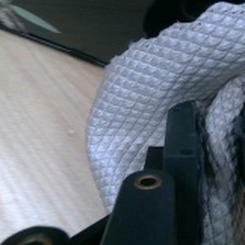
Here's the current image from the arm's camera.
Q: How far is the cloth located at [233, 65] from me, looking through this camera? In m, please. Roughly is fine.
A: 0.09 m.
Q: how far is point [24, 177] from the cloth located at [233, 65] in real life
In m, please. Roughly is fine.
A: 0.09 m.
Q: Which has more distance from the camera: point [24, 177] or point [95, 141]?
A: Point [24, 177].
